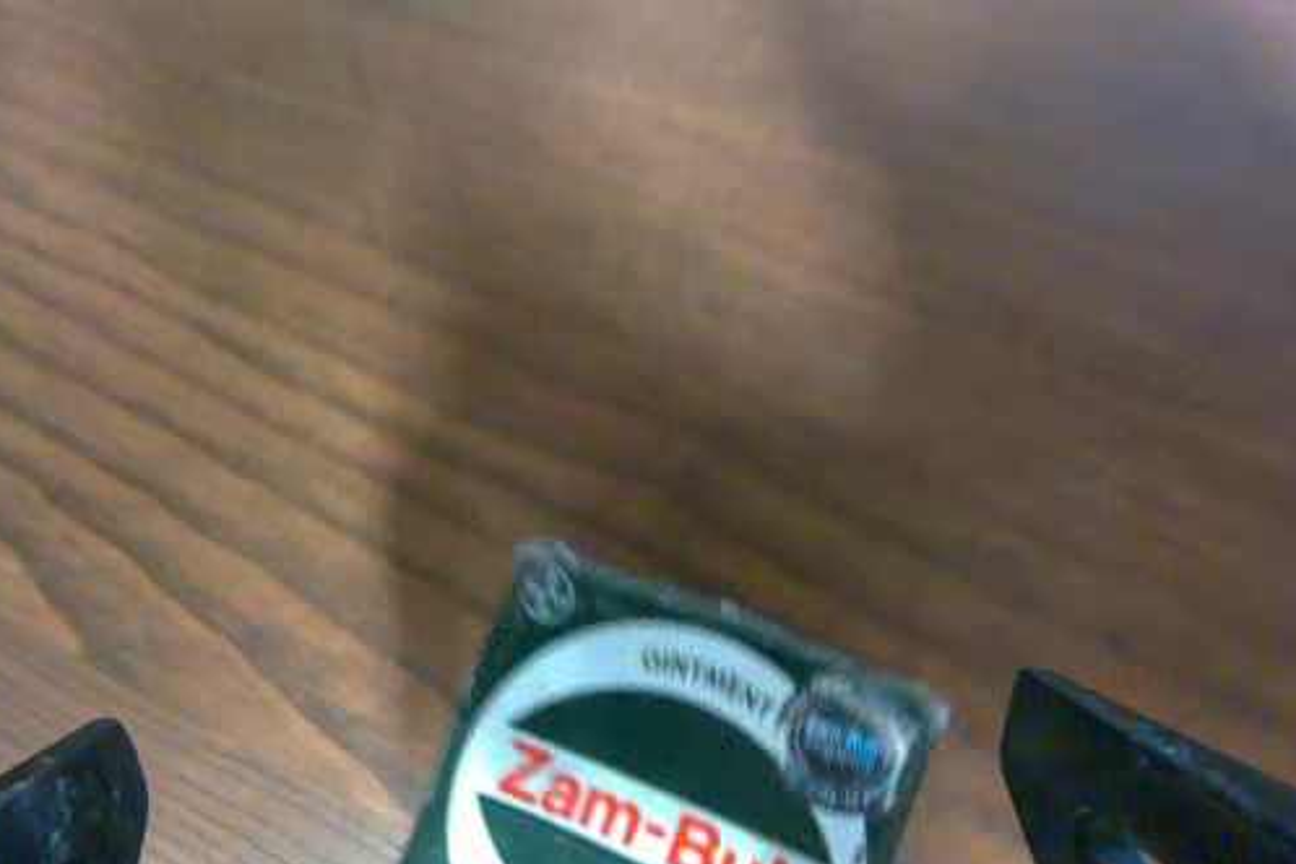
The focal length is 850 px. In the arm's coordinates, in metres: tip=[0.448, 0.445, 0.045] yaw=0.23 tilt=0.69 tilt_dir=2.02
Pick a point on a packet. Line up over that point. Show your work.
Packet: pixel (685, 769)
Going straight down, the gripper lands at: (573, 757)
Error right in the picture: about 0.015 m
Error up in the picture: about -0.001 m
Picture right, in the arm's axes = (cos(yaw), sin(yaw)) = (cos(0.23), sin(0.23)) = (0.974, 0.228)
Picture up, in the arm's axes = (-sin(yaw), cos(yaw)) = (-0.228, 0.974)
Move = error right * picture right + error up * picture up = 0.015 * (0.974, 0.228) + (-0.001) * (-0.228, 0.974) = (0.015, 0.002) m
Goal = tip + move = (0.448, 0.445) + (0.015, 0.002) = (0.463, 0.447) m
Length of the move = sqrt(0.015^2 + 0.002^2) = 0.015 m
Already lined up (within 0.02 m)? 0.015 < 0.02, so yes
